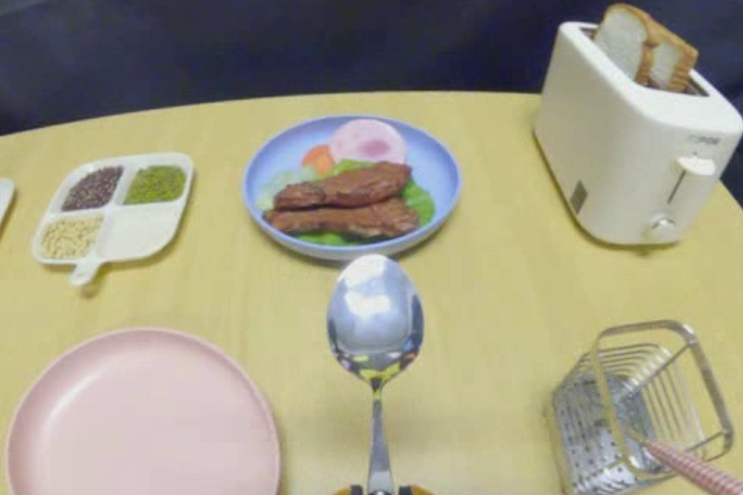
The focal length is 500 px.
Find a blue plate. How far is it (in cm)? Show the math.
Position in the image: (433, 167)
Edges: (243, 200), (459, 173)
Apparent span = sqrt((459 - 243)**2 + (200 - 173)**2) = 218 px
Actual span ~ 20.9 cm
Distance = focal length * actual span / apparent span = 500 * 20.9 / 218 = 47.9 cm
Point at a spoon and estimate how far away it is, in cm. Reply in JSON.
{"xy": [378, 308], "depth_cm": 17.5}
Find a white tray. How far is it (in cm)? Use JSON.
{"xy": [142, 225], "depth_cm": 42.4}
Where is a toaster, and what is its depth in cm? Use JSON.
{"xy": [634, 139], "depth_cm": 35.5}
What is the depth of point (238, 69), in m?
0.65
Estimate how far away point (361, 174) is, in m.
0.45
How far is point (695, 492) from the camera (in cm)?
29.2
